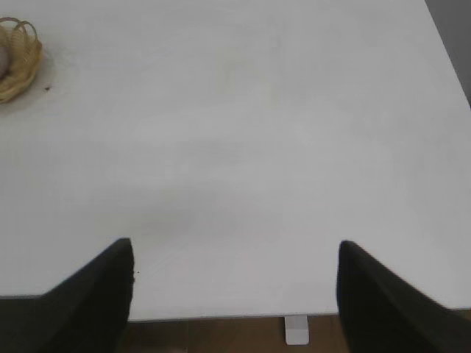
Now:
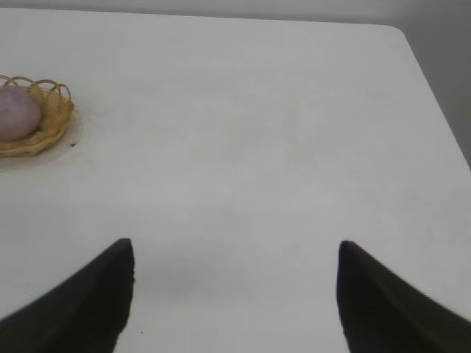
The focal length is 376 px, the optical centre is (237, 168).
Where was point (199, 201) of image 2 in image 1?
[185, 142]
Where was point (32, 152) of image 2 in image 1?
[5, 99]
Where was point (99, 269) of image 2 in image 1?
on the gripper
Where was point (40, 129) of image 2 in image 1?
[10, 73]
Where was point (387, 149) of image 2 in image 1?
[378, 76]
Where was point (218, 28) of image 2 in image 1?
out of view
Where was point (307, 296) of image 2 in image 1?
[296, 229]
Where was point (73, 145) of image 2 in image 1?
[47, 89]
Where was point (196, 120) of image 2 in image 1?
[175, 54]
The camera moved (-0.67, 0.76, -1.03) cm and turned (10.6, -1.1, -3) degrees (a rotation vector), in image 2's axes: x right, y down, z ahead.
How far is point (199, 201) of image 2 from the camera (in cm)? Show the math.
Match in image 1: (185, 142)
Lens distortion: small
Without the rotation = (185, 142) rotated by (-10.6, 1.1, 3) degrees = (192, 209)
Disparity in y = 209 - 201 = 8 px, too small to triangulate
Estimated depth ≈ 40.1 cm
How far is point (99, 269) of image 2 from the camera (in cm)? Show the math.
Match in image 1: it moves with the camera, so can't triangulate
Estimated depth ≈ 9.6 cm
